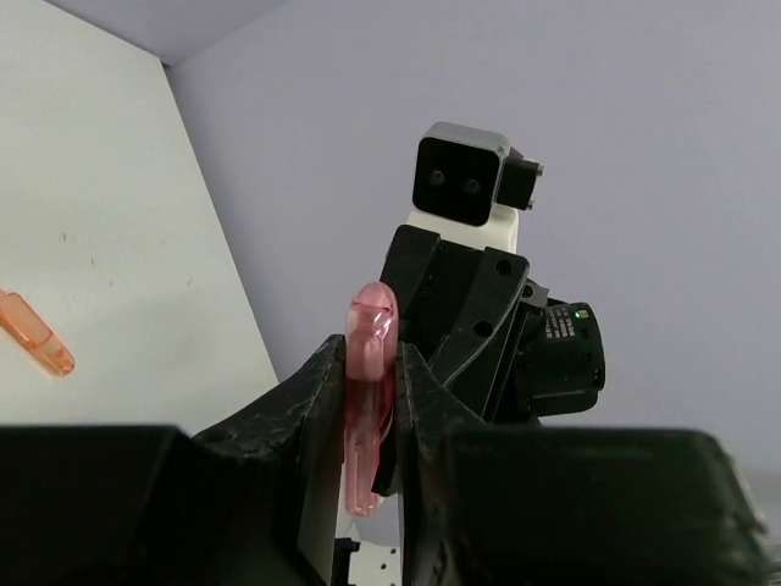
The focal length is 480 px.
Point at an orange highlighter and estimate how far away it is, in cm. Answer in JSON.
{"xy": [20, 320], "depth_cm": 40.7}
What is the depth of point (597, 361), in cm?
28.1
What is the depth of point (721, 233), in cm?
63.8
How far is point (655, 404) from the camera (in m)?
0.688
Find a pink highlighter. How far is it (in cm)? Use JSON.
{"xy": [372, 318], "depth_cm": 12.2}
